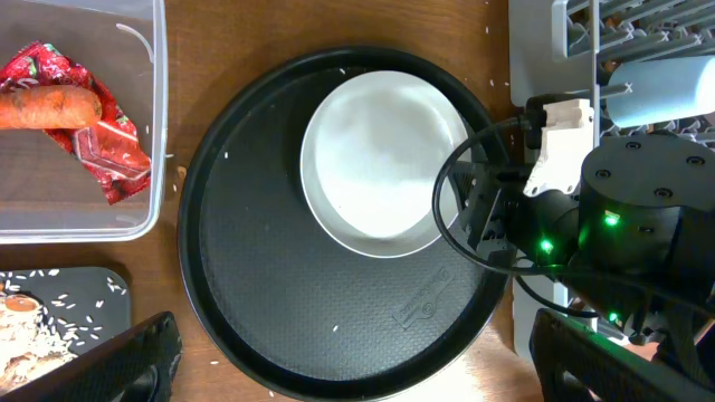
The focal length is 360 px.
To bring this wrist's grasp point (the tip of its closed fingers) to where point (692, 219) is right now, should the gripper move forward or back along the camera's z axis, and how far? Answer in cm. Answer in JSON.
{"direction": "forward", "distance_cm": 6.6}

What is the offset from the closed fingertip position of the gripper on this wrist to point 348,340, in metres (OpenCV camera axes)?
(-0.010, 0.113, 0.289)

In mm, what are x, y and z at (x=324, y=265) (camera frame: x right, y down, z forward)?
(-34, 65, 369)

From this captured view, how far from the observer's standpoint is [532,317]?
428mm

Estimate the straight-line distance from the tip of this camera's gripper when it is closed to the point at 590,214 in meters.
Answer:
0.164

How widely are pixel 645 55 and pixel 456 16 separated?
218mm

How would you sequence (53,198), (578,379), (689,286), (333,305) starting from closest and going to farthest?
(578,379) → (689,286) → (53,198) → (333,305)

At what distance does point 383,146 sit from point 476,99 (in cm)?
11.5

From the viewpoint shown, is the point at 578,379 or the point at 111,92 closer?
the point at 578,379

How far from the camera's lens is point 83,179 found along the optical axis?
29.5cm

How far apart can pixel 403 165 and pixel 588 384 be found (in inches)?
12.75

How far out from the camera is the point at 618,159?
192 mm

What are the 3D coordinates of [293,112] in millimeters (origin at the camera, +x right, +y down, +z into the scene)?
(-62, -86, 348)

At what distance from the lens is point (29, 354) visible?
0.289m

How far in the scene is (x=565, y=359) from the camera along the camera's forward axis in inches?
3.16

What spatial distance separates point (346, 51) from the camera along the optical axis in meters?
0.344

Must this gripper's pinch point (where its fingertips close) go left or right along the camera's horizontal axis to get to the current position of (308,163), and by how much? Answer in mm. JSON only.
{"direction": "left", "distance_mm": 46}

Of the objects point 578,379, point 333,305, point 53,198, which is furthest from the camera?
point 333,305

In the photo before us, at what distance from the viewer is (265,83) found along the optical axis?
12.67 inches

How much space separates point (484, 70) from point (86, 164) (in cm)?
40.5

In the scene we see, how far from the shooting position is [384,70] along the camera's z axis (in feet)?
1.212

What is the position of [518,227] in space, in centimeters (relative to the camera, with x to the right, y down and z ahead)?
(12.7, 2.0, 28.6)

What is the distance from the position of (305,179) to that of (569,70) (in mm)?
285

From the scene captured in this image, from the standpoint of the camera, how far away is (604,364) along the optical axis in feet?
0.223

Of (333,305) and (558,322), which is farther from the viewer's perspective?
(333,305)

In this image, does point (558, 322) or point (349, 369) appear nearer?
point (558, 322)

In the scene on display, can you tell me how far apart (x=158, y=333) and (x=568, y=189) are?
0.291 metres
